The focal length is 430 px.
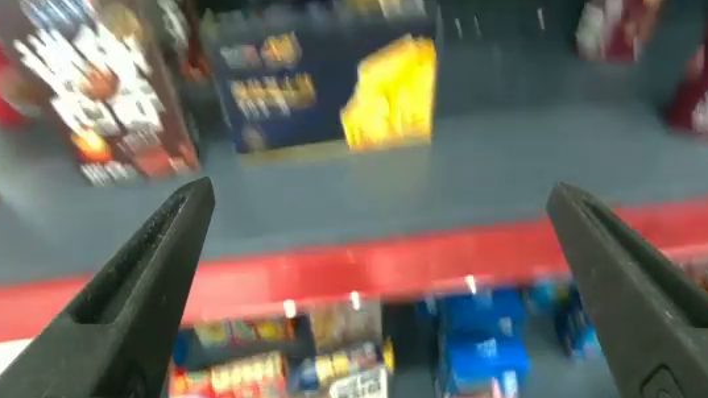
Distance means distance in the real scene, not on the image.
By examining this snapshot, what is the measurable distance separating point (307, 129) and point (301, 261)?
0.105 meters

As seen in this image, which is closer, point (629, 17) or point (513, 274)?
point (513, 274)

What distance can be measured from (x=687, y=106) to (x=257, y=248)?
351 millimetres

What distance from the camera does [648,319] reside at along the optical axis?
0.083 m

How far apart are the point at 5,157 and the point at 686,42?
2.206ft

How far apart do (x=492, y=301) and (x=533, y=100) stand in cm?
26.3

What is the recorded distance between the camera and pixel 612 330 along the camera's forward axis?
0.094m

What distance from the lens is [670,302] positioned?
8.4cm

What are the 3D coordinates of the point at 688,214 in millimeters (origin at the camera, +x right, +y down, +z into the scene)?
(228, 11, 297)

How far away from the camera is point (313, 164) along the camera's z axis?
12.86 inches

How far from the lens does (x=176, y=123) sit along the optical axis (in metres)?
0.291

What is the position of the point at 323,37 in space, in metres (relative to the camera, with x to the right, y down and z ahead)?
(-0.019, -0.103, 0.280)

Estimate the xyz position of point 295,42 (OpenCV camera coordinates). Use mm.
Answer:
(-37, -99, 278)

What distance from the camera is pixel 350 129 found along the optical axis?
0.327 m

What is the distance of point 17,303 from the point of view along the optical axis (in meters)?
0.249

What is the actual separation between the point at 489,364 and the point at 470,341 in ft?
0.106

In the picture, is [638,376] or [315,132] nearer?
[638,376]

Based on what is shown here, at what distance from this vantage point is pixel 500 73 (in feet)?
1.441

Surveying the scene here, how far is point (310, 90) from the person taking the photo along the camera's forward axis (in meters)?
0.301

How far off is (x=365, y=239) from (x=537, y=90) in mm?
252

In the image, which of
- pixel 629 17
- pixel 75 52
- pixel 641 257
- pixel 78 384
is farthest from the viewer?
pixel 629 17

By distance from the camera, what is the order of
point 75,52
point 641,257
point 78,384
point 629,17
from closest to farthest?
point 78,384
point 641,257
point 75,52
point 629,17

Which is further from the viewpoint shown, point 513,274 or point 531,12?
point 531,12
